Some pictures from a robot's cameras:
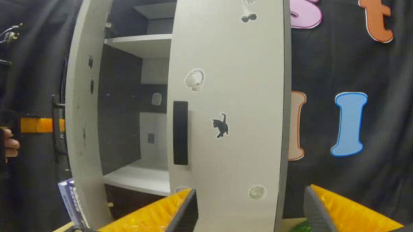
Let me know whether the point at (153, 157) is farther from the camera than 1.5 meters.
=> No
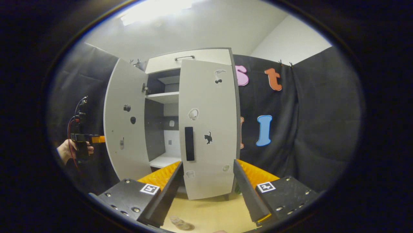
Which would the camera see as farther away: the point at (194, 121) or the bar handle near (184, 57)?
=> The bar handle near (184, 57)
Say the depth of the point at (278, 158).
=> About 0.806 meters
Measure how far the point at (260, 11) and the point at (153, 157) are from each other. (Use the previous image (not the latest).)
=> About 0.719 meters
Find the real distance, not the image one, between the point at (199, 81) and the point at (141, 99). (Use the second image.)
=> About 0.328 meters
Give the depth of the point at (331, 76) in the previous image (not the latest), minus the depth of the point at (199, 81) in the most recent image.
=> 0.348 meters
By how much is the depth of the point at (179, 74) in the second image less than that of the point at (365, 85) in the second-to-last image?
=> 0.166 meters
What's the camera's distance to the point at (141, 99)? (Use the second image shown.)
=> About 0.467 meters
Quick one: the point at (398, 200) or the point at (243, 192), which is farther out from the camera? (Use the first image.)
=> The point at (398, 200)
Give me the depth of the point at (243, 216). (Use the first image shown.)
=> About 0.493 meters
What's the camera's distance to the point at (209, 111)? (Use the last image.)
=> About 0.431 meters
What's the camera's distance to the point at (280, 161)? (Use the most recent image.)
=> About 0.804 meters
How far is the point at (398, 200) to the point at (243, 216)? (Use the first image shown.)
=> About 0.941 meters
